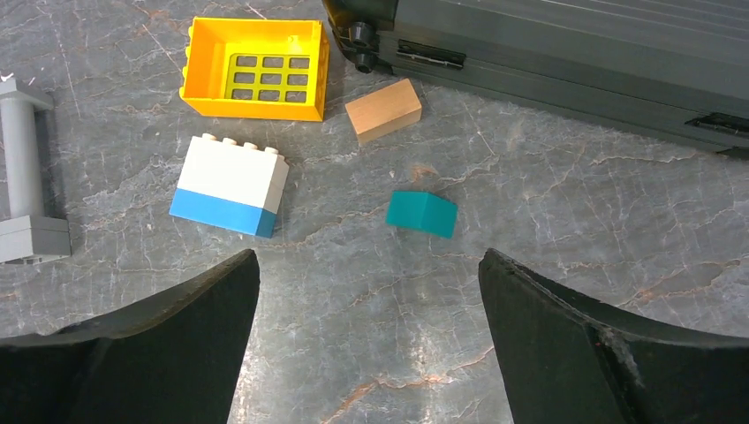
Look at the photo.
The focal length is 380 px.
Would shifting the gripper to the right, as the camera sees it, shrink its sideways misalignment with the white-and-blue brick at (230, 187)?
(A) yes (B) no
B
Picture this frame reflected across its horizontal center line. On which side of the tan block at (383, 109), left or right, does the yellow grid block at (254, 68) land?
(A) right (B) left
B
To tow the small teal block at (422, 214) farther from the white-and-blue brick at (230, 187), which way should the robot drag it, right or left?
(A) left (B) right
B
